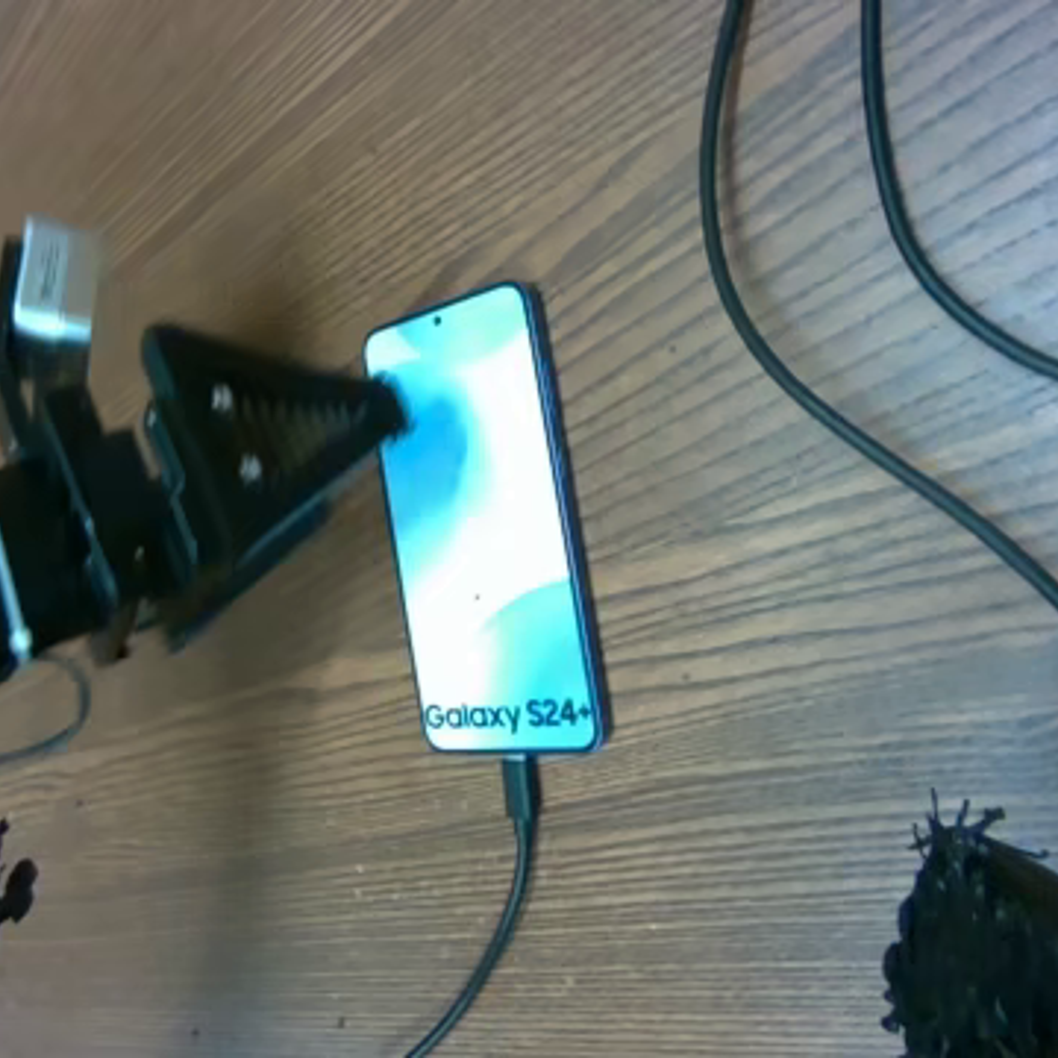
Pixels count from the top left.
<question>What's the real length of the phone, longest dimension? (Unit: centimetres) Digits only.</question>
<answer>15.7</answer>
